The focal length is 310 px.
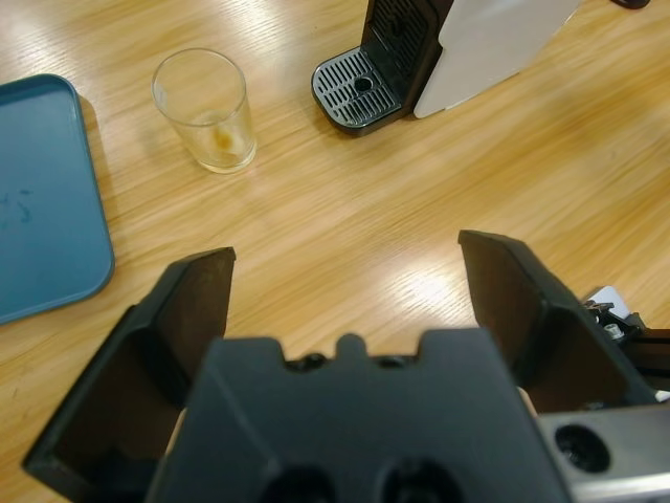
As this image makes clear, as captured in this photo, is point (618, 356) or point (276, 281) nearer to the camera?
point (618, 356)

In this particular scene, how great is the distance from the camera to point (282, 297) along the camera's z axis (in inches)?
12.01

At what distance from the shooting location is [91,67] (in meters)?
0.32

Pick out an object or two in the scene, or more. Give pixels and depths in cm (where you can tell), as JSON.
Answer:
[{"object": "glass", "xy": [204, 106]}, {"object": "coffee", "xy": [224, 141], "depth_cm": 26.7}]

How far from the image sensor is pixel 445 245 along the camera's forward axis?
1.098 feet

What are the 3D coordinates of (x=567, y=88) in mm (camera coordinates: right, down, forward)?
(288, -233, 391)

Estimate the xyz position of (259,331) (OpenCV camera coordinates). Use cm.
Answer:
(-7.9, 5.7, 29.7)

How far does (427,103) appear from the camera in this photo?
327mm

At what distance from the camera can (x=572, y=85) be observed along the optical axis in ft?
1.29

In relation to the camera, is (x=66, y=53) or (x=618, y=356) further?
(x=66, y=53)

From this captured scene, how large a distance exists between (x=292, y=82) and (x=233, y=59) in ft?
0.23

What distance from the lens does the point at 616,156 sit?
0.38 m

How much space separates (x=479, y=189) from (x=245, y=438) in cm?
37.0

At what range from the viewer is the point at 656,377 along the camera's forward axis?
26.5cm

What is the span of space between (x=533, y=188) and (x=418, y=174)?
0.14 m

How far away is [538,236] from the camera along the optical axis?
350mm

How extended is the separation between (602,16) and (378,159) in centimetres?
42.0

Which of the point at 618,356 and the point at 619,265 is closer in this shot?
the point at 618,356
